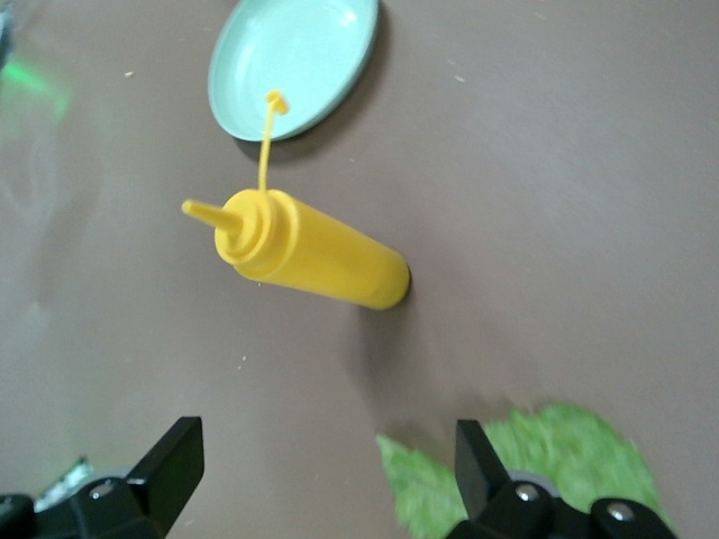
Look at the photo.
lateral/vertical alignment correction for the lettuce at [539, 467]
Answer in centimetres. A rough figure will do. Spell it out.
Eleven centimetres to the right, six centimetres down
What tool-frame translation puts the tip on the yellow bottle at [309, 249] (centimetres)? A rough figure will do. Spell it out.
One centimetre to the left, six centimetres up, six centimetres forward
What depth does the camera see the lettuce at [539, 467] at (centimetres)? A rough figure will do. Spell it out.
Twenty-five centimetres
